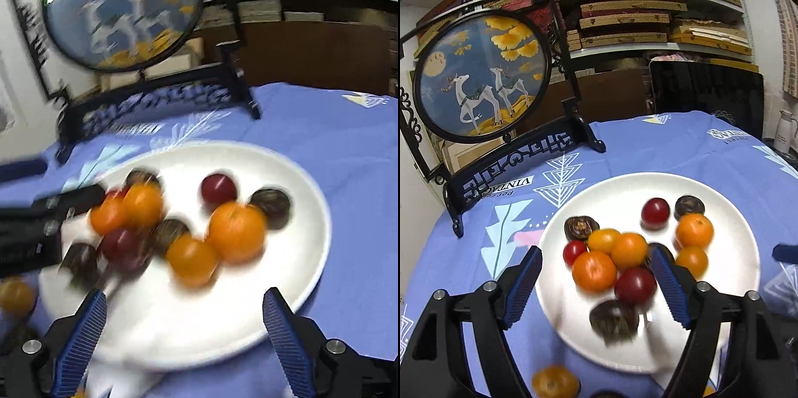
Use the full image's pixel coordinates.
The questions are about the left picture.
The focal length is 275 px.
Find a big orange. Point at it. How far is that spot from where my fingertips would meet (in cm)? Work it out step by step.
Where the fingertips would meet: pixel (188, 296), depth ≈ 12.9 cm
Big orange: pixel (236, 233), depth ≈ 19.4 cm
Forward = object depth - fingertip depth = 19.4 - 12.9 = 6.5 cm
Right of the fingertips ≈ 3.5 cm
Down from the fingertips ≈ -2.8 cm
Distance = √(forward² + right² + down²) = √(6.5² + 3.5² + (-2.8)²) = 7.9 cm
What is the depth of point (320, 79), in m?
0.907
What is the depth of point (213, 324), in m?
0.178
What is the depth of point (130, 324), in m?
0.192
